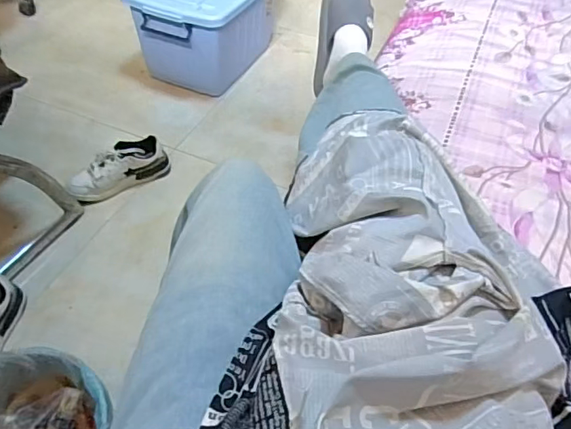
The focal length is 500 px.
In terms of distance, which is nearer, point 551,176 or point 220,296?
point 220,296

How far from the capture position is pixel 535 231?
26.99 inches

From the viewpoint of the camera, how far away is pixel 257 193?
0.598 m

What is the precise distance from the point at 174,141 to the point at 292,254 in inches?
38.00

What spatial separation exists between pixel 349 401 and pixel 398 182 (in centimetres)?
29.4

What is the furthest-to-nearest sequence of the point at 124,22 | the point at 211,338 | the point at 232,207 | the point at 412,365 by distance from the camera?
the point at 124,22
the point at 232,207
the point at 211,338
the point at 412,365

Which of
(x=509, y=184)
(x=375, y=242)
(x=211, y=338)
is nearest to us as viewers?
(x=211, y=338)

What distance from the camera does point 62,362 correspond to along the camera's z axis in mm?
719

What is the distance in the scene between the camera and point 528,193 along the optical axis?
2.387ft

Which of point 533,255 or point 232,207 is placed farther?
point 533,255

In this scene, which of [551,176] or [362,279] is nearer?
[362,279]

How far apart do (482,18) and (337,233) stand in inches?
30.00

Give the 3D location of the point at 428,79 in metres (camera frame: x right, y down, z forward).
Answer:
(0.265, -0.252, 0.924)

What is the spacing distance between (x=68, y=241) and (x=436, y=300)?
987 millimetres

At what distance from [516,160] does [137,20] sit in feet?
3.718

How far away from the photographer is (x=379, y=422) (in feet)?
1.154

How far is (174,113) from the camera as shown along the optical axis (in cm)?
152.1

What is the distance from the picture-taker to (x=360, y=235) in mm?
518

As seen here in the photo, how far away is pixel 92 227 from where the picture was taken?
1.215 metres

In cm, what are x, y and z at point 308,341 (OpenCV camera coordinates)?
(1.8, 9.9, 39.1)

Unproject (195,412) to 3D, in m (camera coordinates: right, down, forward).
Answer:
(-0.067, 0.146, 0.369)

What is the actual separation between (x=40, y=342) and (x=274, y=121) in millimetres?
878

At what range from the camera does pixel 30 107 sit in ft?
4.510
